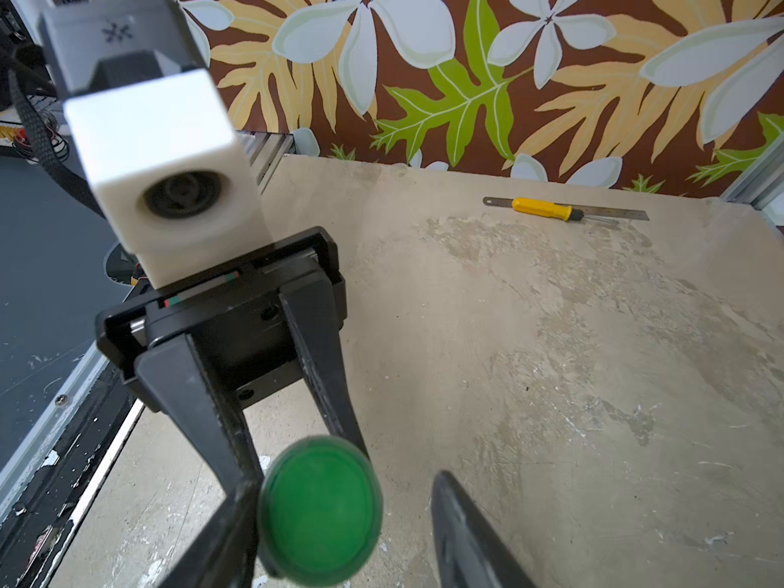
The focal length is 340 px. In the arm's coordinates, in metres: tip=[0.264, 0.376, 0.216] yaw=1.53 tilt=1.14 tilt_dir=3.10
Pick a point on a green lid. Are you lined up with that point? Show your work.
Green lid: at (320, 499)
Spot straight below the gripper: (346, 492)
Offset right in the image ~ -0.007 m
Offset up in the image ~ -0.003 m
Image right, in the arm's axes = (cos(yaw), sin(yaw)) = (cos(1.53), sin(1.53)) = (0.041, 0.999)
Image up, in the arm's axes = (-sin(yaw), cos(yaw)) = (-0.999, 0.041)
Move = offset right * image right + offset up * image up = -0.007 * (0.041, 0.999) + (-0.003) * (-0.999, 0.041) = (0.003, -0.007) m
New position = tip + move = (0.264, 0.376) + (0.003, -0.007) = (0.267, 0.369) m
Length of the move = sqrt(0.003**2 + (-0.007)**2) = 0.008 m
Lined up (within 0.02 m)? 0.008 < 0.02, so yes
